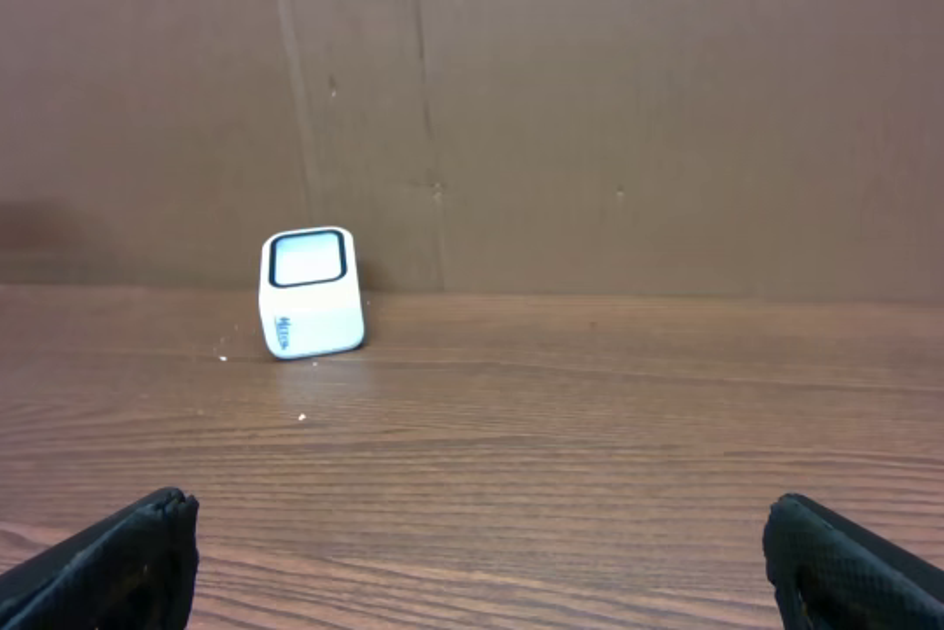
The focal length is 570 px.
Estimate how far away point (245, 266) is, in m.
0.692
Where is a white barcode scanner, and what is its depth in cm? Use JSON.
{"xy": [312, 307], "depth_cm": 50.9}
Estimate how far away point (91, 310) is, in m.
0.657
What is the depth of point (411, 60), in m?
0.556
